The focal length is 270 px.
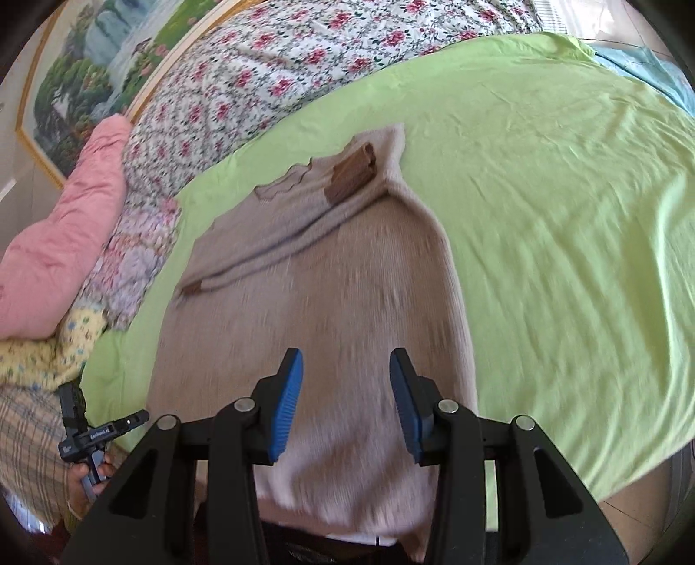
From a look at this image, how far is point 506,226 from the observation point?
16.5 cm

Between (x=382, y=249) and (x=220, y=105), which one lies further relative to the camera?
(x=220, y=105)

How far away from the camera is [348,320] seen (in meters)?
0.20

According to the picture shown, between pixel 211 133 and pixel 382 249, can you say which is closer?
pixel 382 249

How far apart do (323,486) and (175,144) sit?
2.772ft

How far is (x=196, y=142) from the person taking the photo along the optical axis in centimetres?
58.4

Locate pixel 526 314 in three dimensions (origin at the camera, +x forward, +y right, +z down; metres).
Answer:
(0.127, 0.102, 0.015)

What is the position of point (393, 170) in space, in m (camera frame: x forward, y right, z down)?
(0.257, 0.049, -0.122)

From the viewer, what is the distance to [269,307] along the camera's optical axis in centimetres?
29.3

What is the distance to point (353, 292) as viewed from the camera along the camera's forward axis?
0.720ft

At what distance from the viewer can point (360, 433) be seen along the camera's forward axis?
14.9 cm

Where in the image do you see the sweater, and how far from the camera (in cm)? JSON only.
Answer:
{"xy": [313, 304], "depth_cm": 25.0}

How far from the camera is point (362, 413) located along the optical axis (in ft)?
0.51

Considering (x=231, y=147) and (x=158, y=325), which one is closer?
(x=158, y=325)

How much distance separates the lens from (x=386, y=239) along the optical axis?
0.22 metres

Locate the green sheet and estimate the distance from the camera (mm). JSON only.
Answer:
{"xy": [542, 217], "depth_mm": 150}

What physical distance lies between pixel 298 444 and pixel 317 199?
25.8 centimetres

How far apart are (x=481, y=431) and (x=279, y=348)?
0.21 metres

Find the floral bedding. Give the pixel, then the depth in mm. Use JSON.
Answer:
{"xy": [269, 73], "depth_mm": 451}

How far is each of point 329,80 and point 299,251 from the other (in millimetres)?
438
